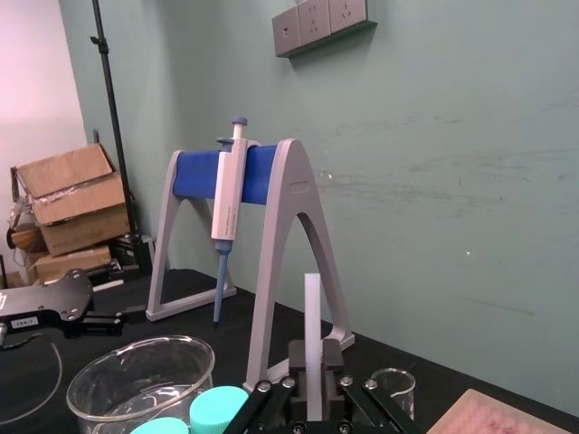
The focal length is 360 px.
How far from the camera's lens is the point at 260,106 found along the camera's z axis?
965mm

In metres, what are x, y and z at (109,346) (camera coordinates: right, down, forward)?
(-0.267, 0.181, 0.515)

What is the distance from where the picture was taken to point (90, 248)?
5.491 feet

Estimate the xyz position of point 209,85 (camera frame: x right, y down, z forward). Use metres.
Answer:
(-0.264, -0.435, 1.122)

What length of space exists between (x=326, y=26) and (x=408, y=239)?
45.9 cm

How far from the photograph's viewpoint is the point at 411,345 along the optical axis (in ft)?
2.49

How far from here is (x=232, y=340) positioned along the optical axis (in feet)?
1.68

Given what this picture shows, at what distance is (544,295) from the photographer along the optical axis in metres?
0.56

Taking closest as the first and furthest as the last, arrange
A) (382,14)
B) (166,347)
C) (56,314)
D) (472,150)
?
(166,347)
(56,314)
(472,150)
(382,14)

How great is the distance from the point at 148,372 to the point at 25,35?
2518 mm

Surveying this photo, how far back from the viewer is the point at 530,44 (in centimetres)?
51.0

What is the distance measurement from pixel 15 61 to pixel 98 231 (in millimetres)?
1201

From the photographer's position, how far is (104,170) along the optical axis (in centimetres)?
166.8

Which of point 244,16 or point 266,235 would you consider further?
point 244,16

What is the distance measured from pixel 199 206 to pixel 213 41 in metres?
0.69

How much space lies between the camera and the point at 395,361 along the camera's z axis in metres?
0.43

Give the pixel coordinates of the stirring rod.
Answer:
[313,317]

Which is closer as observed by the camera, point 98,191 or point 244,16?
point 244,16
